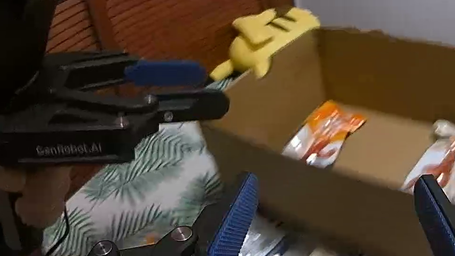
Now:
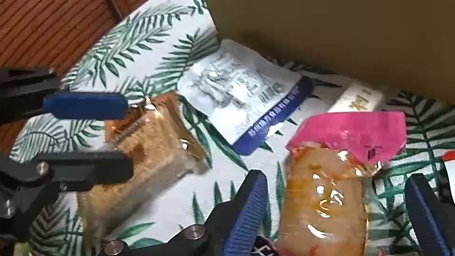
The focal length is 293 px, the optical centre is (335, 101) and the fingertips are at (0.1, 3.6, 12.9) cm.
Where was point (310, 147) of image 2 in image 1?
out of view
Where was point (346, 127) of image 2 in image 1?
out of view
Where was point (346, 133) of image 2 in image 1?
out of view
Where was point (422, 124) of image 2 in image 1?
out of view
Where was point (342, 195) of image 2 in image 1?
out of view
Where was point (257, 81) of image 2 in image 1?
[255, 233]
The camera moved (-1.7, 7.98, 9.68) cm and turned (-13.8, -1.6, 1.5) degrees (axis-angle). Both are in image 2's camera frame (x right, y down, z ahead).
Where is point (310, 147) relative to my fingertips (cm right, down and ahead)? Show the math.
In image 1: out of view, so can't triangulate
Depth by eye ≈ 12.7 cm
Right of the camera = (x - centre x) * depth / focal length = (310 - 335) * 12.7 / 293 = -1.1 cm
Down from the camera = (y - centre y) * depth / focal length = (147 - 101) * 12.7 / 293 = 2.0 cm
From the fingertips = (right, down, depth) - fingertips = (-1.1, 2.0, 12.7) - (0.1, 3.6, 12.9) = (-1.2, -1.6, -0.2) cm
Between the fingers? maybe
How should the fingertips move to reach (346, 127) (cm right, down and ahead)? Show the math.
In image 1: out of view, so can't triangulate
Depth by eye ≈ 13.6 cm
Right of the camera = (x - centre x) * depth / focal length = (346 - 335) * 13.6 / 293 = 0.5 cm
Down from the camera = (y - centre y) * depth / focal length = (127 - 101) * 13.6 / 293 = 1.2 cm
From the fingertips = (right, down, depth) - fingertips = (0.5, 1.2, 13.6) - (0.1, 3.6, 12.9) = (0.4, -2.4, 0.7) cm
Between the fingers? no
